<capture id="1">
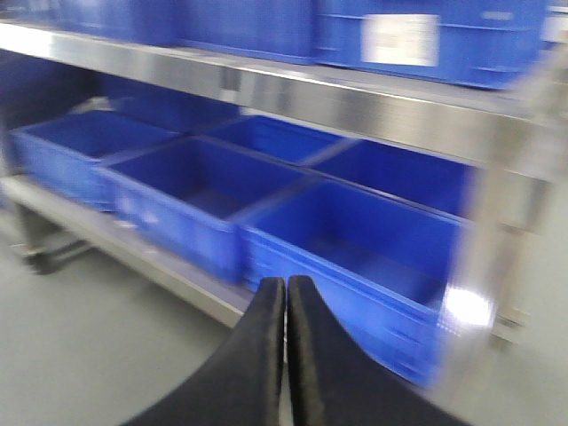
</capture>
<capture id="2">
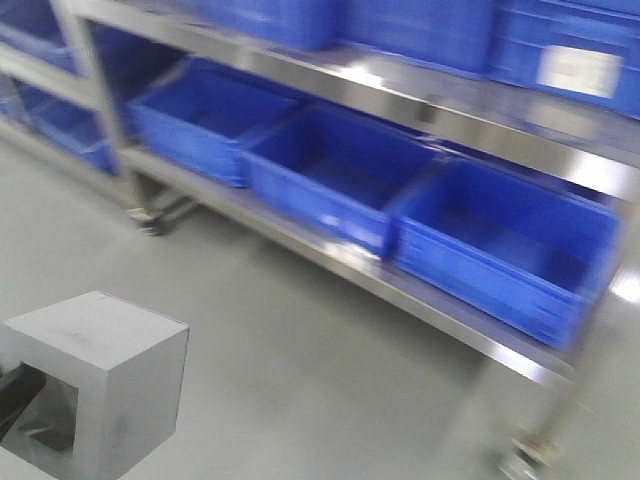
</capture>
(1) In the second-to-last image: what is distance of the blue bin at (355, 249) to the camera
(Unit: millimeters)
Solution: 1164 millimeters
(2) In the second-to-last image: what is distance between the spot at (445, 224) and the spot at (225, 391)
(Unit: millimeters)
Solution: 1041 millimeters
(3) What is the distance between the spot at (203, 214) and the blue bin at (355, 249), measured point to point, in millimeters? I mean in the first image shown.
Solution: 440 millimeters
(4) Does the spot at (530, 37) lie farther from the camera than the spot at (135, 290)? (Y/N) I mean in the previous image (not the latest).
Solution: N
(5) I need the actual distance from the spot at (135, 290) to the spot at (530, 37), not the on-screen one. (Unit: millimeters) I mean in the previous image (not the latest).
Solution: 1336 millimeters
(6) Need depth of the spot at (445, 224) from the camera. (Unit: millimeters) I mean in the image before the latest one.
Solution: 1031 millimeters
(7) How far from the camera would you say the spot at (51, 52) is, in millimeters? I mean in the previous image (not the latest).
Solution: 989 millimeters
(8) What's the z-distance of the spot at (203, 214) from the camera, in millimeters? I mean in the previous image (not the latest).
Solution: 933 millimeters
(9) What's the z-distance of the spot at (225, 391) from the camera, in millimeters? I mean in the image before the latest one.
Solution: 66 millimeters
